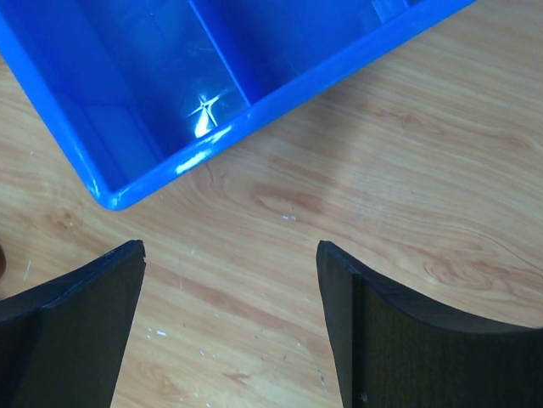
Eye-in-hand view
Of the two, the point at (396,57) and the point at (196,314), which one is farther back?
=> The point at (196,314).
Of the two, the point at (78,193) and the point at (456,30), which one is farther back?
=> The point at (78,193).
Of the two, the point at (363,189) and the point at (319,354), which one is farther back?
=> The point at (319,354).
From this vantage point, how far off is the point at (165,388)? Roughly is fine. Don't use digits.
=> Three hundred twenty-one millimetres.
